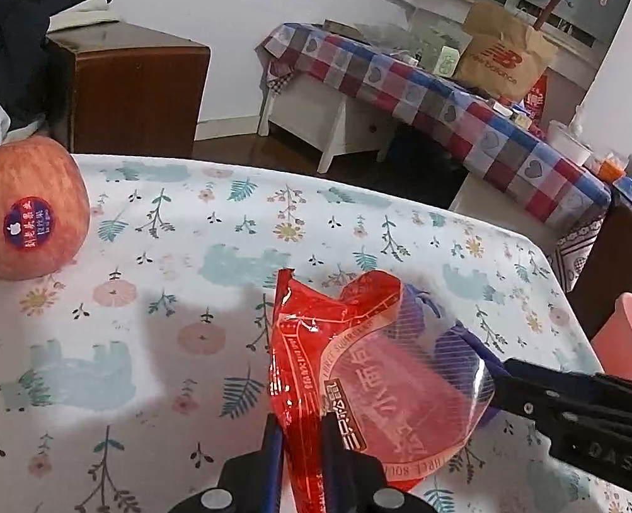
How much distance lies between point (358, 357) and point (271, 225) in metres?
0.149

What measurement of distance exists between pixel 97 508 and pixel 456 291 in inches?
10.72

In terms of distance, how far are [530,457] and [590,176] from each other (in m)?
1.110

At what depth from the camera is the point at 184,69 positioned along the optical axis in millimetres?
432

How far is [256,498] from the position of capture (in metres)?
0.070

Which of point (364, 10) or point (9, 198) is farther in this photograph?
point (364, 10)

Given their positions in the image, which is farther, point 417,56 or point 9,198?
point 417,56

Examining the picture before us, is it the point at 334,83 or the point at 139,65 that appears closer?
the point at 139,65

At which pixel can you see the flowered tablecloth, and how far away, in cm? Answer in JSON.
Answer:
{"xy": [105, 380], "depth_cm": 14.9}

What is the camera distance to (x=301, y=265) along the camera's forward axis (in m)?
0.249

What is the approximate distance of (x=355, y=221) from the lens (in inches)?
11.77

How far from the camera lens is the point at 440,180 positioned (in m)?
1.812

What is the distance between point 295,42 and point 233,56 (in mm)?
237

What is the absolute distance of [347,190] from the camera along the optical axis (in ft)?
1.048

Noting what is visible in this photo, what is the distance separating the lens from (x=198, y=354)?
175 mm

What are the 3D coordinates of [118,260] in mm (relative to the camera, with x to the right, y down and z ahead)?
(-114, -2, 206)

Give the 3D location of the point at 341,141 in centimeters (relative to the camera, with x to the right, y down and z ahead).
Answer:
(10.1, -45.4, 148.1)

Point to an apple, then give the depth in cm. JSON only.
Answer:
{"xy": [23, 216], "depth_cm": 14.4}

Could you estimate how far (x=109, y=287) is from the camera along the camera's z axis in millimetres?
189
